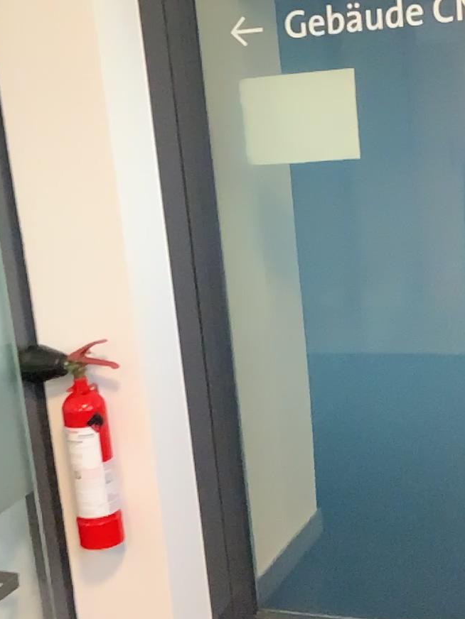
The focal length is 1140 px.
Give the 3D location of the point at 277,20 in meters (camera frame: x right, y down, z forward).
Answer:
(0.11, -0.68, 2.67)

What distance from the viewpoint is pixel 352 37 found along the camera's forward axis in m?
2.62

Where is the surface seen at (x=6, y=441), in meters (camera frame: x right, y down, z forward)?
(-0.58, 0.34, 2.97)

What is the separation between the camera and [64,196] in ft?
8.97

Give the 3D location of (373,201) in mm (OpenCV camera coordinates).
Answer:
(337, -257, 2706)

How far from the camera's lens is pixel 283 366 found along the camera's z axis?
3504 mm

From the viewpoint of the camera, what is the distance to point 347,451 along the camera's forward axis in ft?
9.46

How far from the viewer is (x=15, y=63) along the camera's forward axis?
8.81ft

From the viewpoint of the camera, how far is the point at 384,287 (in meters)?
2.73

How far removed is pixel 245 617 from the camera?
3.08 m

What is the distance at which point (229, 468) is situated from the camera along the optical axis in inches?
118

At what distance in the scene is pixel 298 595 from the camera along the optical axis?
11.5 ft
